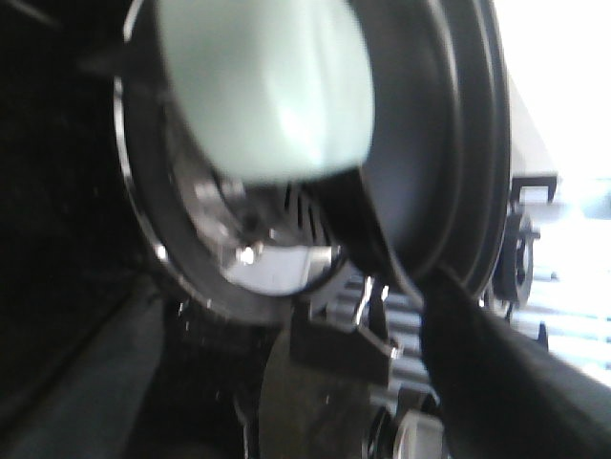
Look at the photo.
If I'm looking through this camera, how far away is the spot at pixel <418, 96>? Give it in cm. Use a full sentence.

The camera is separated from the spot at pixel <418, 96> by 23.1cm.

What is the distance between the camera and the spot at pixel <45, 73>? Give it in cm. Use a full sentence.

Along the camera's viewing axis, the spot at pixel <45, 73> is 14.4cm out.

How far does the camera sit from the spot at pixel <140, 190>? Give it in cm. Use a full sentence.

From the viewpoint of this photo, the spot at pixel <140, 190> is 15.7cm away.

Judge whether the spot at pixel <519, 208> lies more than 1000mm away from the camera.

No

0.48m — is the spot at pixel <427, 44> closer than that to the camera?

Yes

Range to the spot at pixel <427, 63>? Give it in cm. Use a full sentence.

Seen from the camera, the spot at pixel <427, 63> lies at a depth of 23.3cm.

